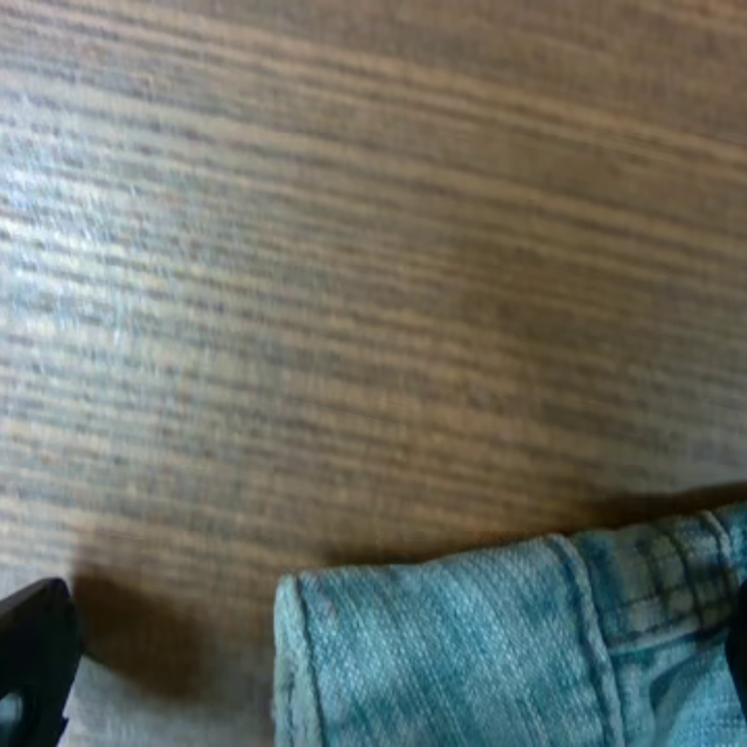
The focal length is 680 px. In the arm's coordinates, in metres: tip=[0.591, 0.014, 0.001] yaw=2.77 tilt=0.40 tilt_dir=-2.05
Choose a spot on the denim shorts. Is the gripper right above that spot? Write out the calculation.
Denim shorts: pixel (542, 642)
Where the gripper would land: (400, 613)
Gap right in the image: about 0.021 m
Gap up in the image: about -0.004 m
Image right, in the arm's axes = (cos(yaw), sin(yaw)) = (cos(2.77), sin(2.77)) = (-0.932, 0.363)
Image up, in the arm's axes = (-sin(yaw), cos(yaw)) = (-0.363, -0.932)
Move = gap right * image right + gap up * image up = 0.021 * (-0.932, 0.363) + (-0.004) * (-0.363, -0.932) = (-0.018, 0.011) m
Goal = tip + move = (0.591, 0.014) + (-0.018, 0.011) = (0.573, 0.025) m
Length of the move = sqrt((-0.018)^2 + 0.011^2) = 0.021 m
Lined up (within 0.02 m)? 0.021 >= 0.02, so no
